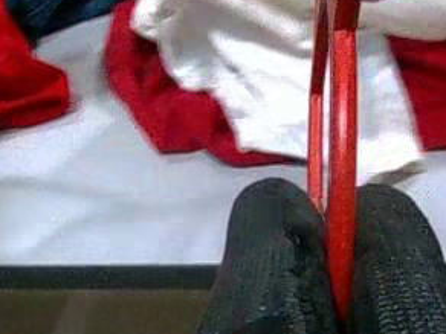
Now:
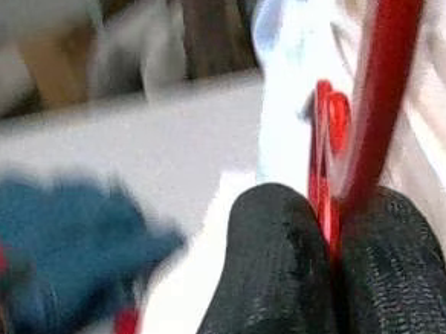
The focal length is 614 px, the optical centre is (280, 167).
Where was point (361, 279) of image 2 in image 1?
on the gripper
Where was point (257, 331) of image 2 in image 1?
on the gripper
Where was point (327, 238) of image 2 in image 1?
on the gripper
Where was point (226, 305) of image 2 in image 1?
on the gripper
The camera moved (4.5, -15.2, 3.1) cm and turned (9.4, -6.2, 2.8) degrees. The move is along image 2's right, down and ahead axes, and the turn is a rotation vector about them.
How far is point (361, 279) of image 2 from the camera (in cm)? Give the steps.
In image 1: it moves with the camera, so can't triangulate
Depth ≈ 6.9 cm
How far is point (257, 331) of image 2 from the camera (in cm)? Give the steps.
In image 1: it moves with the camera, so can't triangulate
Depth ≈ 6.1 cm
